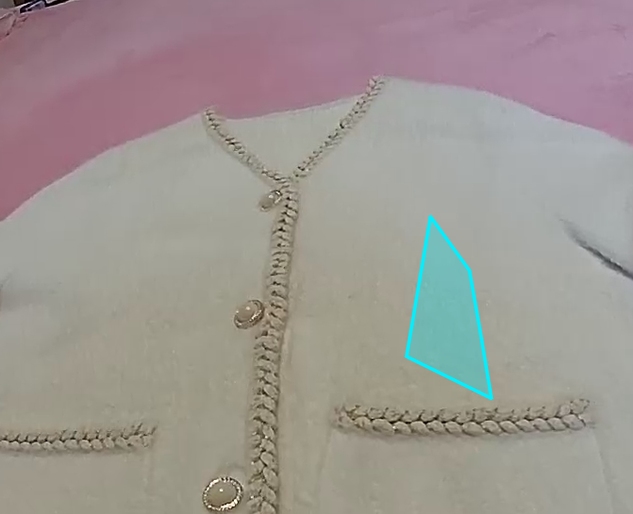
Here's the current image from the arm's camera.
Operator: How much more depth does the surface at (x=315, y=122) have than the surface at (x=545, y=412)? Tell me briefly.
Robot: Depth difference is 285 mm.
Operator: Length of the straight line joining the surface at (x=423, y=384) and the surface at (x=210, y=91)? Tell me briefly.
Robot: Roughly 533 mm in a straight line.
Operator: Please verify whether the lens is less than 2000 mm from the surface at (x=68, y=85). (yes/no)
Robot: yes
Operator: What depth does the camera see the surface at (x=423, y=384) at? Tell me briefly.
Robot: Approximately 320 mm.
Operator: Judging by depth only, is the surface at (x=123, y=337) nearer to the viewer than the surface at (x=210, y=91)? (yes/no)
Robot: yes
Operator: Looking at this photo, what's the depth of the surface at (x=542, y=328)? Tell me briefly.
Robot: About 337 mm.
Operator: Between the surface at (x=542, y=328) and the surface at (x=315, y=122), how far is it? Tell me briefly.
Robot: About 328 mm.
